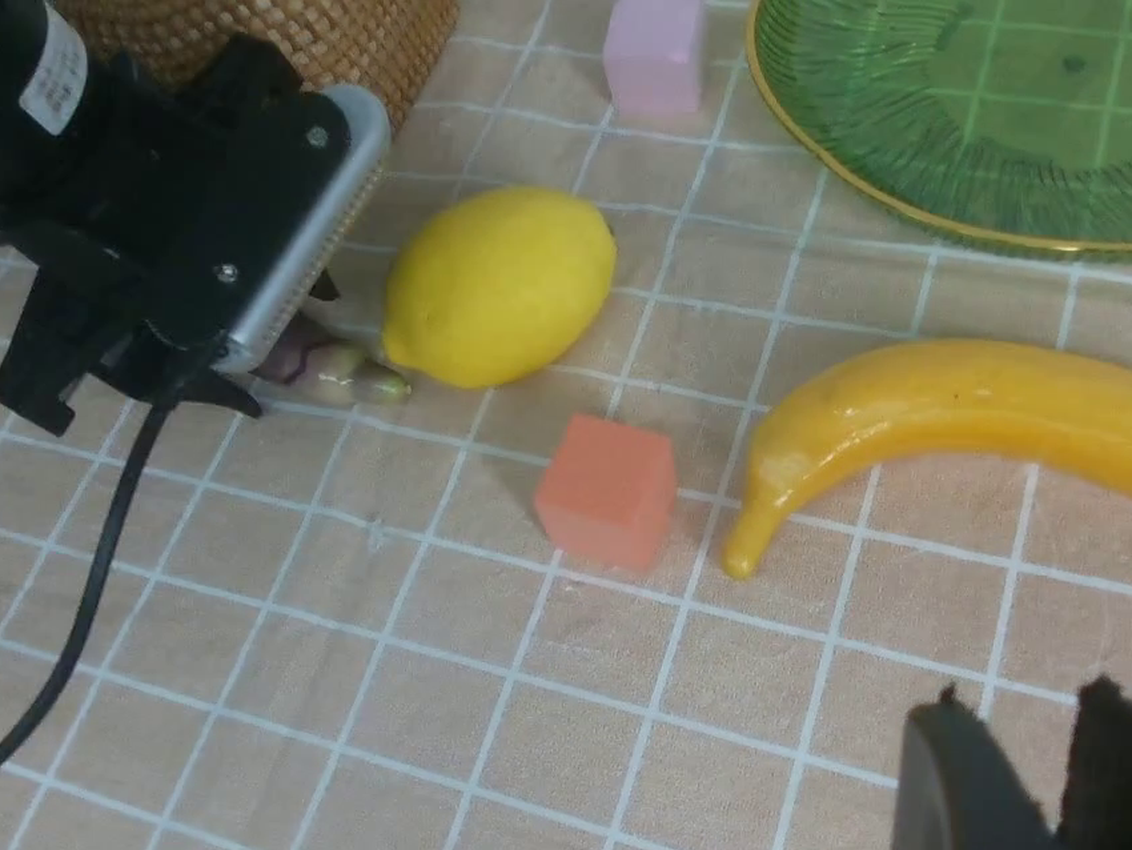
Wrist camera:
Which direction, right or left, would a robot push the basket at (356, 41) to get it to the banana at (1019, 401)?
Right.

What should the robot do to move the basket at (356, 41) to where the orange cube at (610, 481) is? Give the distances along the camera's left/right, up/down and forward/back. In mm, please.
Right by 96 mm, then down by 175 mm, then back by 92 mm.

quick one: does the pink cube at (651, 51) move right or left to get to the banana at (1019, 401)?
Right.

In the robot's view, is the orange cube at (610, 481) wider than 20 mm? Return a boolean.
True

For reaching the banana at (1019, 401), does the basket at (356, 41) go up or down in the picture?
Down.

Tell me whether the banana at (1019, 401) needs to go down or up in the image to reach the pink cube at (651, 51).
Up.

